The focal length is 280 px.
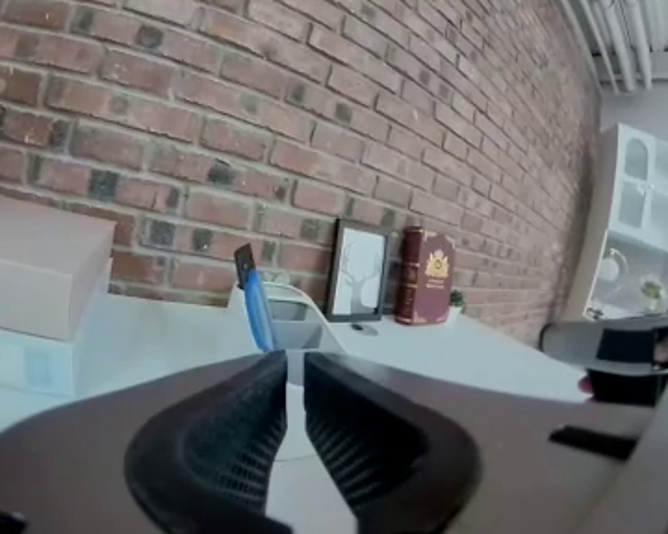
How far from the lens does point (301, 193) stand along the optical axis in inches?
19.63

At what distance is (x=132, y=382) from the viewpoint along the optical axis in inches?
9.45

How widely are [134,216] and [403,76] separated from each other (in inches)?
24.39

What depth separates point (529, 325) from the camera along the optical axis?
5.046 feet

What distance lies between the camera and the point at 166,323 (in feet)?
1.200

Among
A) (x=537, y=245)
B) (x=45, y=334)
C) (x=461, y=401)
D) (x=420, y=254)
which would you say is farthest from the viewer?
(x=537, y=245)

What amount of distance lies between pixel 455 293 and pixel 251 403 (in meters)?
0.769

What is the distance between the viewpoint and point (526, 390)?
46.9 cm

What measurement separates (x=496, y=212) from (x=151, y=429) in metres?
1.087

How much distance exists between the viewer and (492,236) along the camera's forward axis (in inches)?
37.31

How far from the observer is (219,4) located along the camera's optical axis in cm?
30.5

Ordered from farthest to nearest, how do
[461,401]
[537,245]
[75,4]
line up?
[537,245] → [75,4] → [461,401]

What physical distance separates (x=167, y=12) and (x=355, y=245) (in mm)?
543

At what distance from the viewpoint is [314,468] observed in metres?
0.232

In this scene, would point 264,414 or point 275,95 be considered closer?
point 264,414

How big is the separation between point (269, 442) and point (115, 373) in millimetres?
250

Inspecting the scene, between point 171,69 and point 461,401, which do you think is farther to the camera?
point 171,69

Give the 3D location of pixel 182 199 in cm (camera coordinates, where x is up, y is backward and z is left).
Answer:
(10.1, -39.0, 23.6)

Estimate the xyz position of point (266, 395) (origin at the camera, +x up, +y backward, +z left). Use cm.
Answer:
(-4.4, -9.1, 2.2)

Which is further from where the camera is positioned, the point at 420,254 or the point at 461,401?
the point at 420,254

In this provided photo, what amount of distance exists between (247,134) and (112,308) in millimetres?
347

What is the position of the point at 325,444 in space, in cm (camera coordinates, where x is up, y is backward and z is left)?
(-6.5, -9.8, 0.2)

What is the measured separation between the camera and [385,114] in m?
0.545
